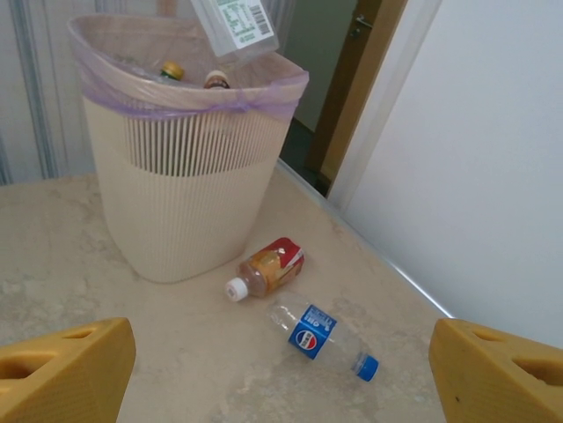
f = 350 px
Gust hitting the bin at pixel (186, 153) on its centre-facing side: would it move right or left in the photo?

Left

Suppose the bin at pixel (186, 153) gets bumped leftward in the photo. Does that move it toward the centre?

No

